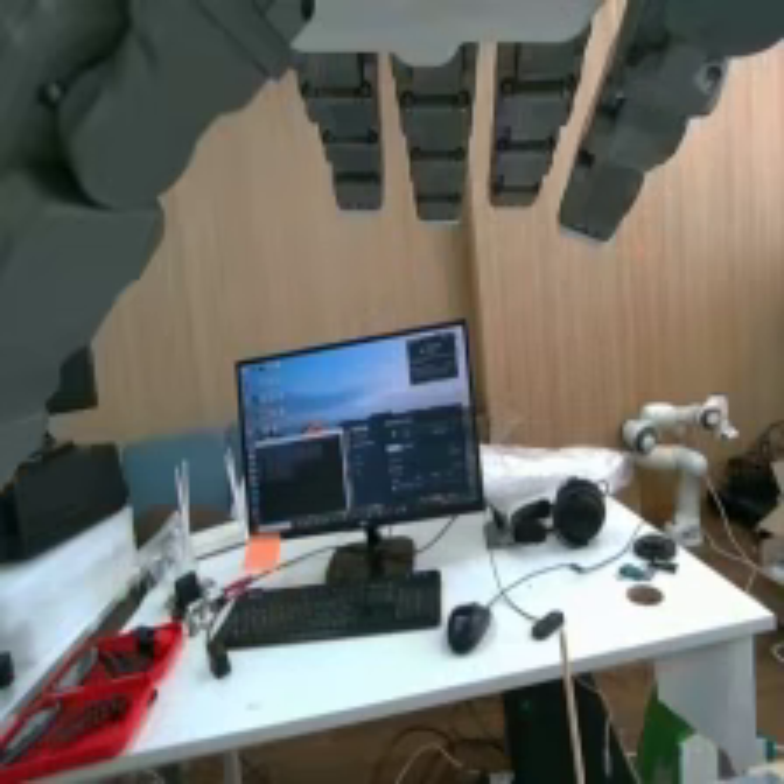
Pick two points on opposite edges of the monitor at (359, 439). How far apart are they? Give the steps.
True size ≈ 52.0 cm
Opposite edges: (245, 451), (475, 427)
Size in the image = √((475 - 245)² + (451 - 427)²) = 231 px
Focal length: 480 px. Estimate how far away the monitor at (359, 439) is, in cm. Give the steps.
Distance = focal length × true size / size in the image = 480 × 52.0 / 231 = 108.1 cm
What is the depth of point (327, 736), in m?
1.65
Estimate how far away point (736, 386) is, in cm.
274.2
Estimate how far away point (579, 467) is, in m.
1.15
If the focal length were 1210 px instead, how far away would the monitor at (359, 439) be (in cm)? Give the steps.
Distance = focal length × true size / size in the image = 1210 × 52.0 / 231 = 272.4 cm
